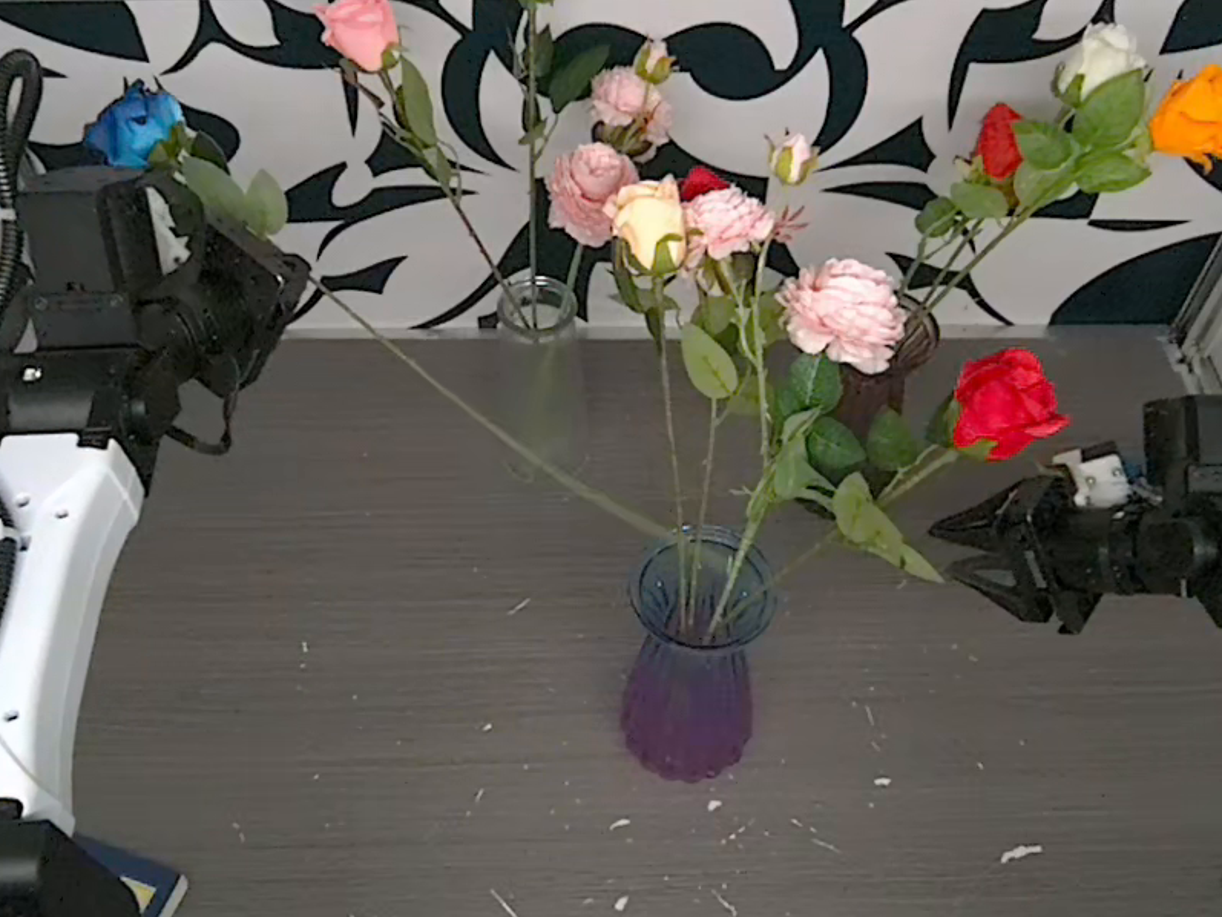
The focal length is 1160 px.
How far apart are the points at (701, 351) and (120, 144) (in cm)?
40.4
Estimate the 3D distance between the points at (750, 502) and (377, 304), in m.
0.616
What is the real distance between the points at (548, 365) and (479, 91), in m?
0.266
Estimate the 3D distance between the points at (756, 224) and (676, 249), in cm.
6.4
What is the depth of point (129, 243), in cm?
59.9
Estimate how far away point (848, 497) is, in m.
0.687
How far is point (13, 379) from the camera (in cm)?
55.0
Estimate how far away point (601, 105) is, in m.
0.930
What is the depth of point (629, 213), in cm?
69.7
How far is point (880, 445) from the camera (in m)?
0.674
